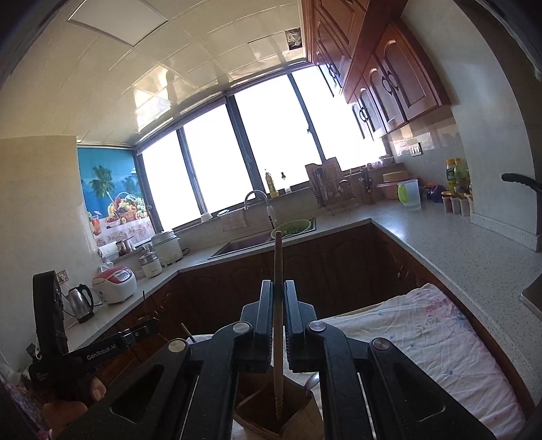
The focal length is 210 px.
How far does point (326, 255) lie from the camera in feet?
4.096

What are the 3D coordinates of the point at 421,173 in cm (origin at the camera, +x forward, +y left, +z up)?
(121.7, -107.5, 43.7)

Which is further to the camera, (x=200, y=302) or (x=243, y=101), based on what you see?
(x=243, y=101)

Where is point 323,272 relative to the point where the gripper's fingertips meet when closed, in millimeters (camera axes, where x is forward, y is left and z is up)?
(1149, -301, -220)

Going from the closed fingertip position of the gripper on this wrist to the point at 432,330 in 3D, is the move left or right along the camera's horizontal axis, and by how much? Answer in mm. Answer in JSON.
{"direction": "right", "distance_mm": 333}

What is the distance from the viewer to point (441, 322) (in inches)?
12.52

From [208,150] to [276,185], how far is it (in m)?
0.852

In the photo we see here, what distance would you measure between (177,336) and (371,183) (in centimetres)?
182.1

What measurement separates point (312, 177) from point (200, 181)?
1208mm

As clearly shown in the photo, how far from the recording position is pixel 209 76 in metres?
1.411

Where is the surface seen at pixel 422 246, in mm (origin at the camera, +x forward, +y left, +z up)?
(574, -496, -49)

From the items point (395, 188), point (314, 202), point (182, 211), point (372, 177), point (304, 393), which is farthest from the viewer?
point (182, 211)

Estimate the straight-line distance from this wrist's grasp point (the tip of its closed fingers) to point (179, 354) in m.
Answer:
0.080

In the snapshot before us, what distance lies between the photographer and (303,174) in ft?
6.114

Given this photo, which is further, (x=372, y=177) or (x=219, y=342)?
(x=372, y=177)

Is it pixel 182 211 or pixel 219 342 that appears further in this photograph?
pixel 182 211

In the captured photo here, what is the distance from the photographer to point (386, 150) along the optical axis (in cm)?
163.0

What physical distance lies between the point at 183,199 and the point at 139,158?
0.860 meters

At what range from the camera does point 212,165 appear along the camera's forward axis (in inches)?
79.45

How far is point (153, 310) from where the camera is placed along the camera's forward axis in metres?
1.122

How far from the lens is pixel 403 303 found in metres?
0.438

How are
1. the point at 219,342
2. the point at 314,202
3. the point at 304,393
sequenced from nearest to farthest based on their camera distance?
the point at 219,342 → the point at 304,393 → the point at 314,202

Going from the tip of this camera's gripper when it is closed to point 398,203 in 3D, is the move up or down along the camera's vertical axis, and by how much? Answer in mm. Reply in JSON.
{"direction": "up", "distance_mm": 230}

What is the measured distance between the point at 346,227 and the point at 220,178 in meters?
1.400

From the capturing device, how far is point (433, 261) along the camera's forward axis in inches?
18.45

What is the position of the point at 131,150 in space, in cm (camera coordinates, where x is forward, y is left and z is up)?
(199.2, 177.9, 101.2)

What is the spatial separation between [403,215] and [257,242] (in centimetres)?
112.1
